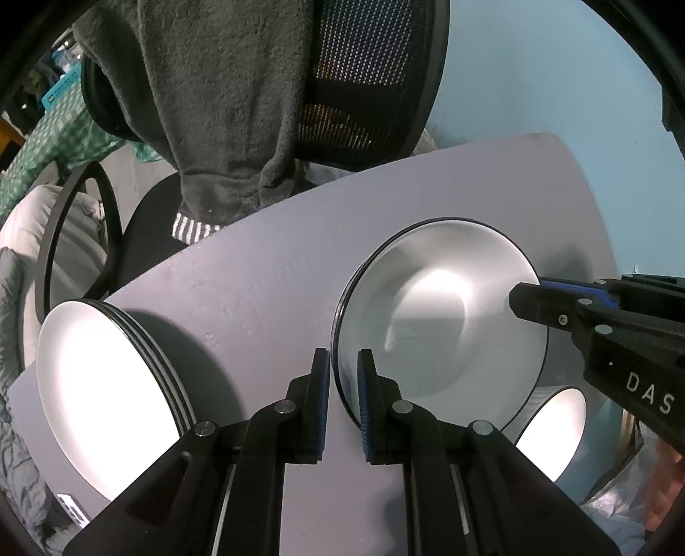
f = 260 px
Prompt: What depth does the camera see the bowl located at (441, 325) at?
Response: 14.2 centimetres or so.

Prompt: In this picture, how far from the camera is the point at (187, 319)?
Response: 15.7 centimetres.

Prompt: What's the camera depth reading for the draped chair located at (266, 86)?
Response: Its depth is about 19.8 centimetres.

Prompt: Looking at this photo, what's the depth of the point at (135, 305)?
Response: The camera is 15.2 centimetres from the point at (135, 305).

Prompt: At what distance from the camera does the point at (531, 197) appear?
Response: Roughly 19.4 centimetres.

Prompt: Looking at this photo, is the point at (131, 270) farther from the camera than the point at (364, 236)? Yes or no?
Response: Yes

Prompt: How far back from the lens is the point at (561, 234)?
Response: Close to 19.6 centimetres.

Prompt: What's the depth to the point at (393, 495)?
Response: Close to 16.1 centimetres.

